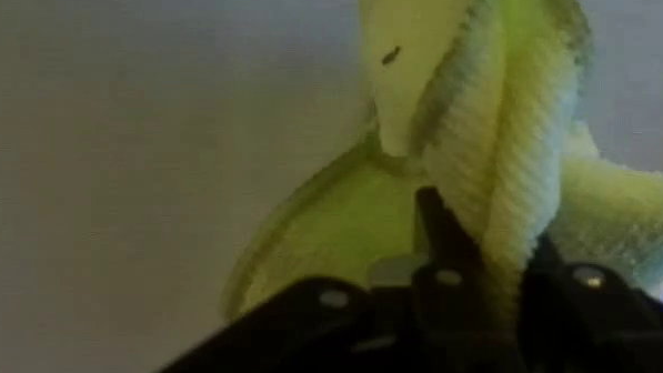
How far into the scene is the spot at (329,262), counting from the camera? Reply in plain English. It's about 6.8 inches away.
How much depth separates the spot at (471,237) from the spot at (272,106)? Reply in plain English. Roughly 9.7 inches.
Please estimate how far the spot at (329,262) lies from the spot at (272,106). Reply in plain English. Looks like 9.1 inches.
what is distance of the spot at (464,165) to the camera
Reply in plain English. 5.8 inches, roughly.
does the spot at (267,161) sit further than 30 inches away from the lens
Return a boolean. False
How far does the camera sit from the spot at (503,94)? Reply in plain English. Maybe 5.8 inches.
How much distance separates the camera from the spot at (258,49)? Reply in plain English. Depth: 15.2 inches.
